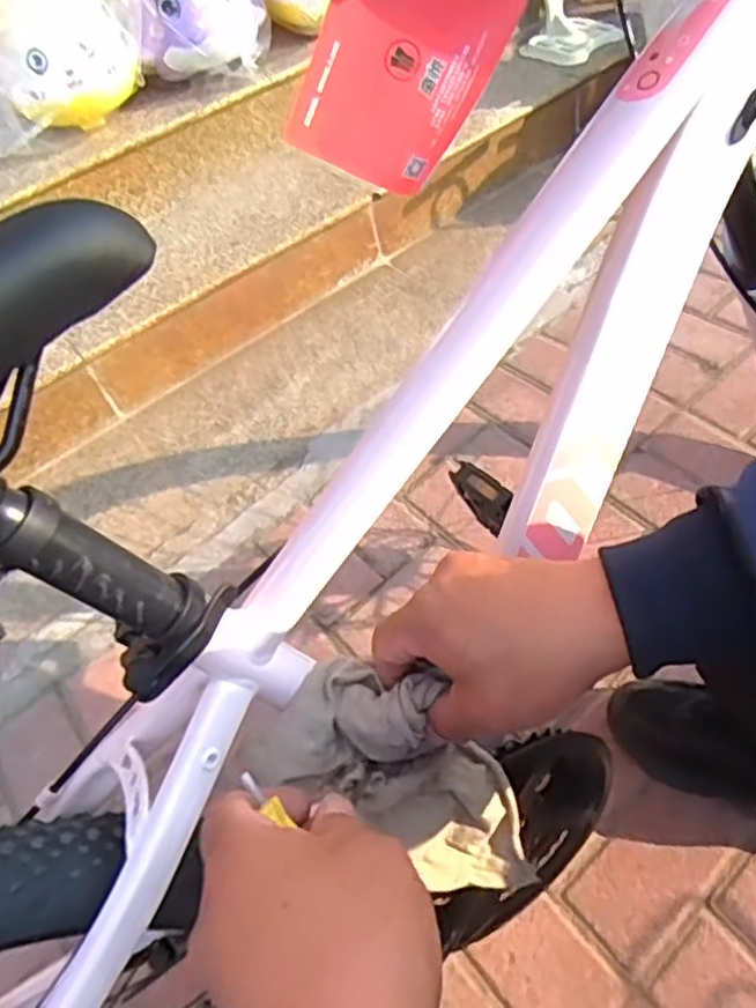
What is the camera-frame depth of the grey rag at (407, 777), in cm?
42.1
